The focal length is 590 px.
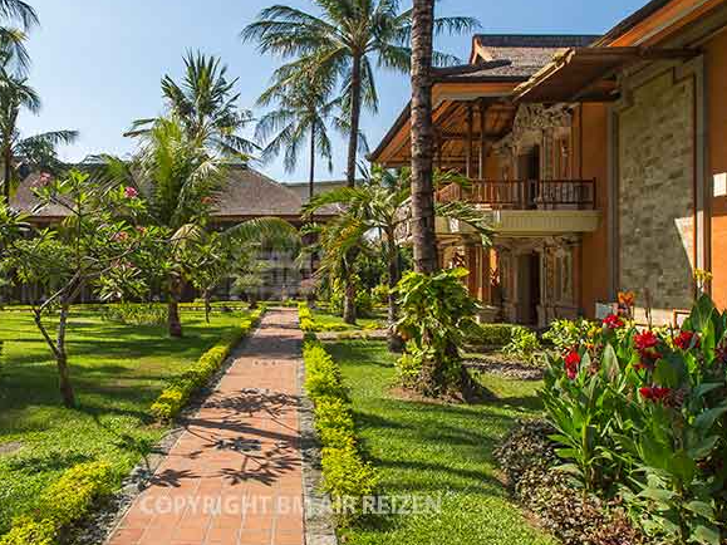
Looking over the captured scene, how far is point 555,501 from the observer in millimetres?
4334

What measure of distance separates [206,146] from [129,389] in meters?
9.31

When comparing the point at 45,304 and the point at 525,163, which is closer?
the point at 45,304

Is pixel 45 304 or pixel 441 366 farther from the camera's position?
pixel 441 366

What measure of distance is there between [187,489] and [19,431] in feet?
8.89

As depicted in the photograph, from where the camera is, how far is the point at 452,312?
811 centimetres

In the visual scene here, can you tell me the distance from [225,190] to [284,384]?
8.15m

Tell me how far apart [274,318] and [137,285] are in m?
13.7

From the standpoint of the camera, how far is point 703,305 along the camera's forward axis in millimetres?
4591

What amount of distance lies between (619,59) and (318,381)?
7.65 m

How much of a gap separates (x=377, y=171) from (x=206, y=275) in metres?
9.38

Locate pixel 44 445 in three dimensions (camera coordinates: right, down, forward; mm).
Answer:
(-3176, 1724, 5515)

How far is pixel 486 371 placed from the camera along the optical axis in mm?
10718

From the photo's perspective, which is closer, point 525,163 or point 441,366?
point 441,366

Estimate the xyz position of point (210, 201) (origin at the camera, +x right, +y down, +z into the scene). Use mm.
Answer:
(-4018, -1848, 15036)

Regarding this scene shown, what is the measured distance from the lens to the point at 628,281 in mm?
12863

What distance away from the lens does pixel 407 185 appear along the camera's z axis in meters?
13.5

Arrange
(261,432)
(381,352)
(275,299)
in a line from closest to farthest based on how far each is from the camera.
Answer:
(261,432)
(381,352)
(275,299)

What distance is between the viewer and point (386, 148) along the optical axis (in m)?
18.2

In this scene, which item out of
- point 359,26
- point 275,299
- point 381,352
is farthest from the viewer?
point 275,299

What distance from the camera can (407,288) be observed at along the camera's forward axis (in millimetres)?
8243

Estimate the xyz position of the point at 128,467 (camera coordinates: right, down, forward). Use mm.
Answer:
(-2063, 1715, 4958)

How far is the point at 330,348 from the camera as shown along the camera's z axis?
42.1 ft
